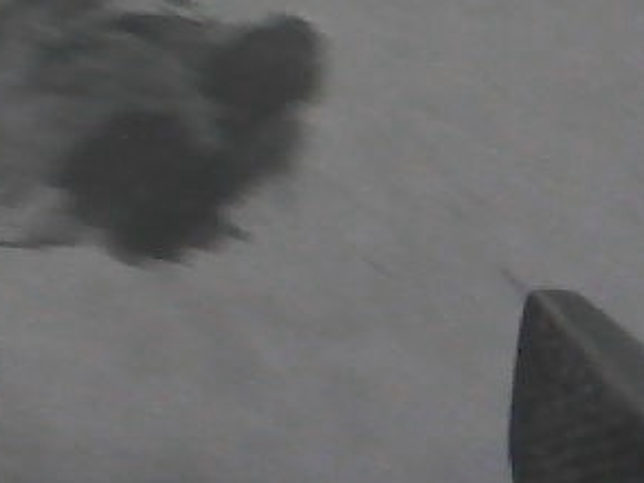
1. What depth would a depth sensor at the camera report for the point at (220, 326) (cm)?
I'd say 28.7 centimetres.
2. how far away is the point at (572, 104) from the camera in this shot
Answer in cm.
The camera is 34.2 centimetres from the point at (572, 104).
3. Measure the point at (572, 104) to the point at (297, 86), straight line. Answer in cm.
Looks like 8.5 centimetres.
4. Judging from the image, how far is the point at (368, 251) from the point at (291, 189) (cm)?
Around 2.9 centimetres, point to point.
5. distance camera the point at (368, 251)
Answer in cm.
The depth is 30.5 centimetres.
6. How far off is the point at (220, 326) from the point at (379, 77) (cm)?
Roughly 10.2 centimetres in a straight line.
